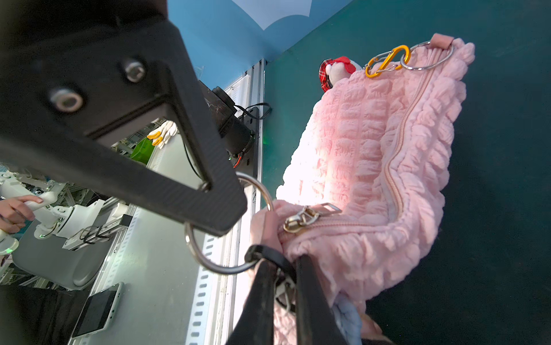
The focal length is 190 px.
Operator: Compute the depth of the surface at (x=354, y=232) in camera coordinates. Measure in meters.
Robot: 0.104 meters
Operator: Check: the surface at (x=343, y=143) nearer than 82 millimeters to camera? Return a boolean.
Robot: false
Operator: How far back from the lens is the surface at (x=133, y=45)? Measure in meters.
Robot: 0.067 meters
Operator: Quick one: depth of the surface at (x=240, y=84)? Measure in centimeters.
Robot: 61.9 centimeters
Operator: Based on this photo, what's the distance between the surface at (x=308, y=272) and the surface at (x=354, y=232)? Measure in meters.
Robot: 0.039 meters
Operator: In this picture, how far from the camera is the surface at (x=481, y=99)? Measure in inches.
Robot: 8.1 inches
